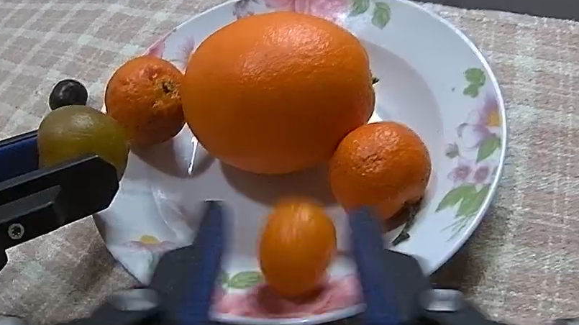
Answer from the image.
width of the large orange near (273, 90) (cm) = 7.3
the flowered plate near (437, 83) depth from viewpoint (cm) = 19.0
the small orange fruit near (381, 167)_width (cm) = 3.5
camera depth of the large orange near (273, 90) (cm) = 15.2
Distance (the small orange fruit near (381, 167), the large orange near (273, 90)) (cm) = 4.5
